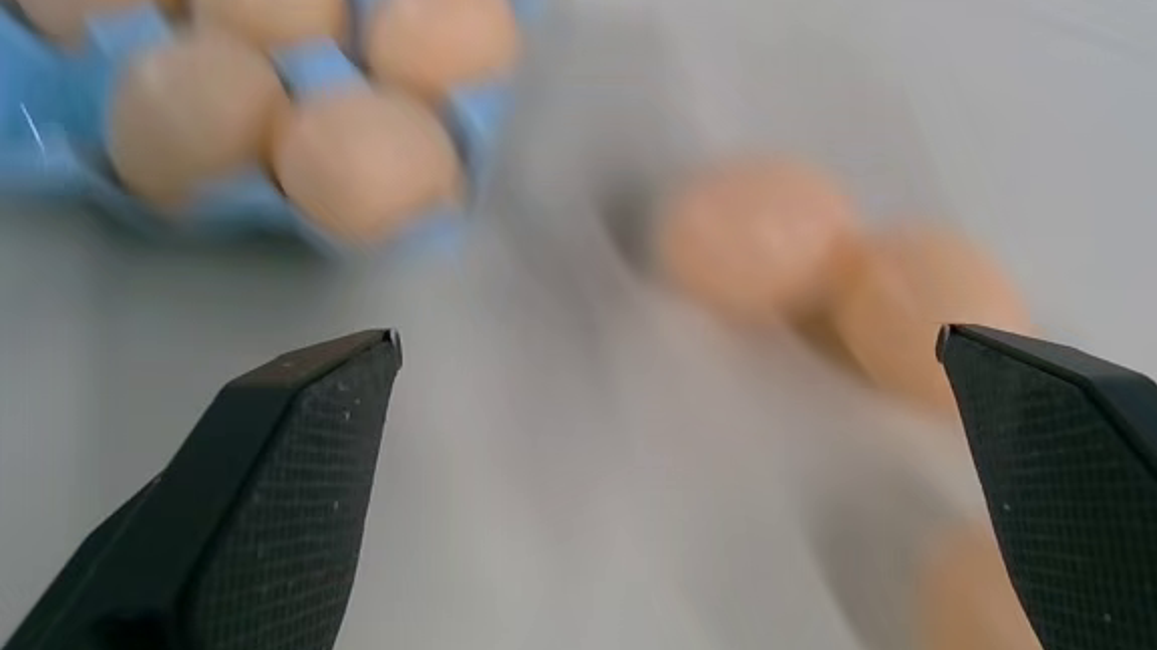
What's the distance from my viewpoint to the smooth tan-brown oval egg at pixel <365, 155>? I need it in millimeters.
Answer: approximately 164 mm
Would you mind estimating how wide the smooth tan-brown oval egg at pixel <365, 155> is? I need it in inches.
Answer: approximately 1.4 in
